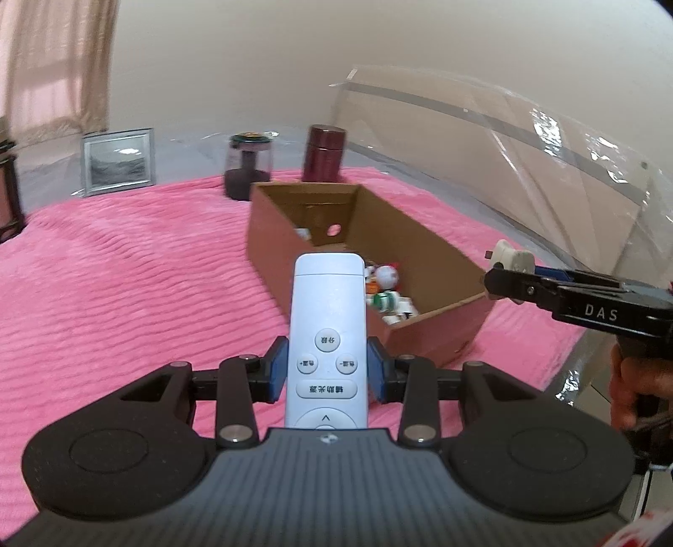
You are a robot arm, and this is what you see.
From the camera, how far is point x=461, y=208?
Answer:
Approximately 1030 millimeters.
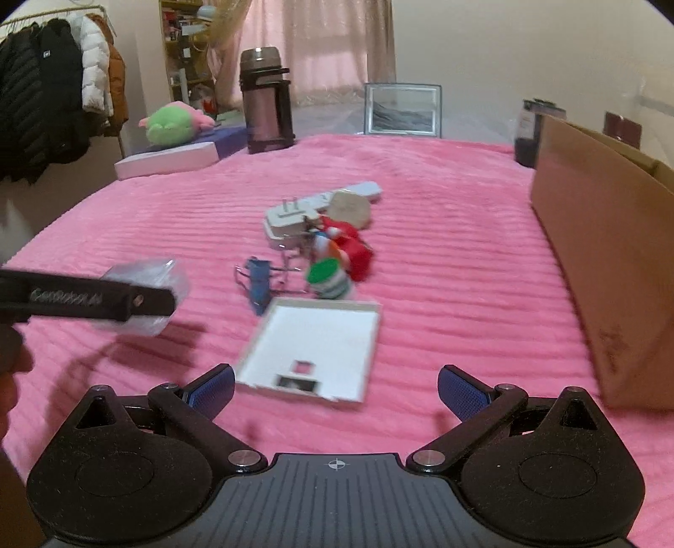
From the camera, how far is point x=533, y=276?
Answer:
Approximately 260 millimeters.
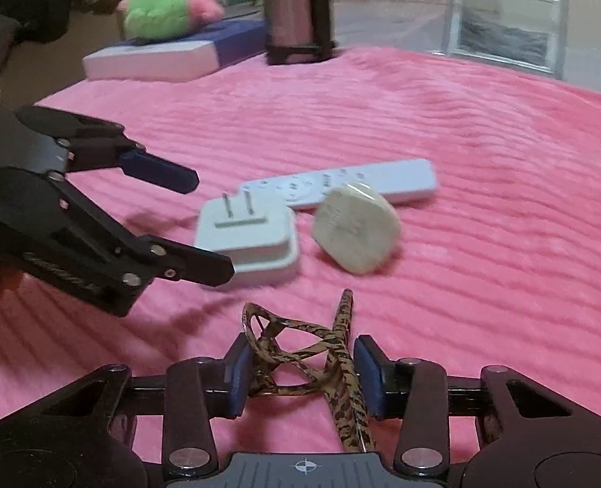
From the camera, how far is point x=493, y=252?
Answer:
Approximately 223 millimeters.
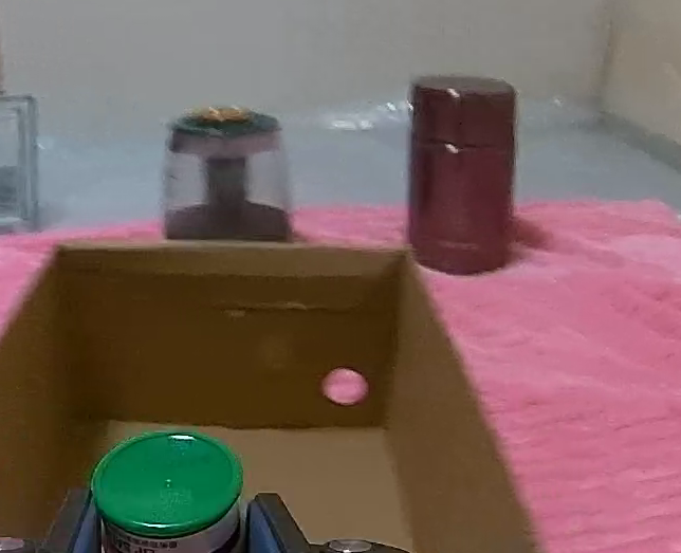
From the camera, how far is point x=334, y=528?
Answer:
Approximately 436 millimeters.
